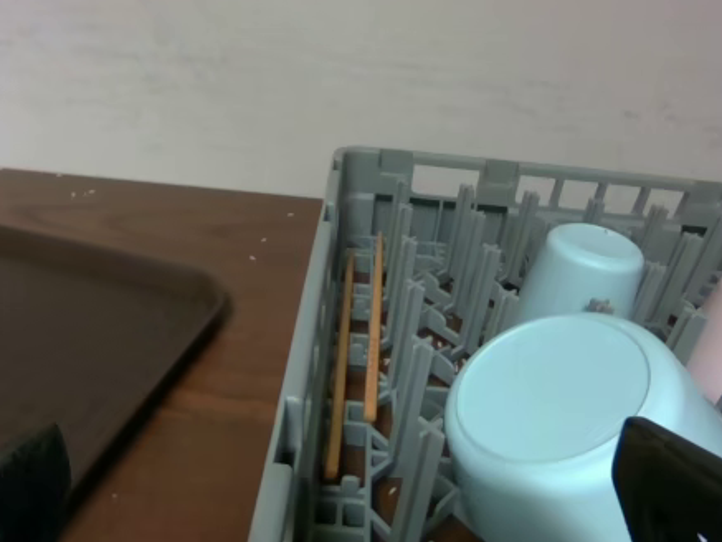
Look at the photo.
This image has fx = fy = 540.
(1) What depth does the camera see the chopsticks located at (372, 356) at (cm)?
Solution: 35.5
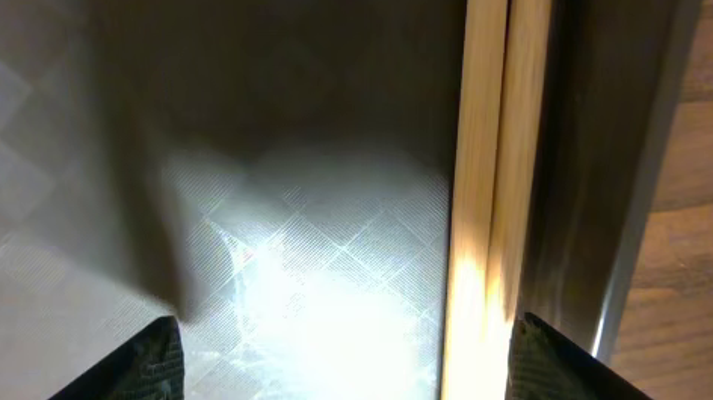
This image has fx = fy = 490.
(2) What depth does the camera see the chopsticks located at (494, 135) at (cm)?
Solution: 9.3
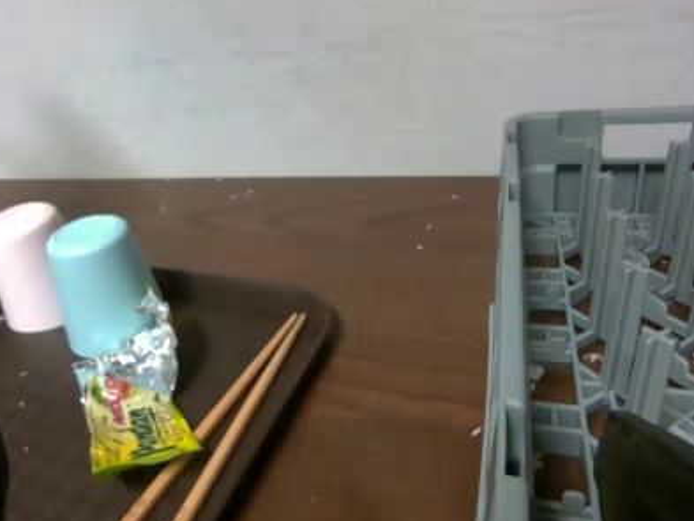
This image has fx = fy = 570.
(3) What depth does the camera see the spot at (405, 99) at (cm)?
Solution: 58.9
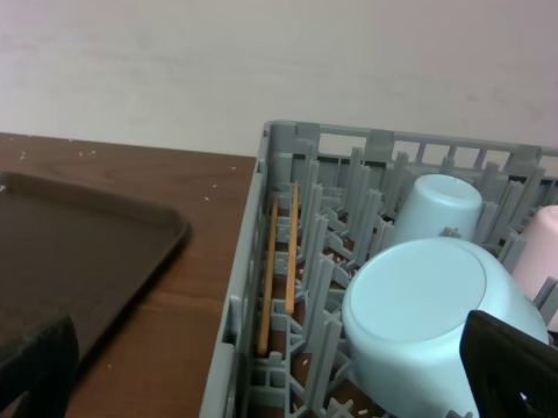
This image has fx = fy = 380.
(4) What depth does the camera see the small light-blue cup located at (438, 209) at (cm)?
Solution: 31.2
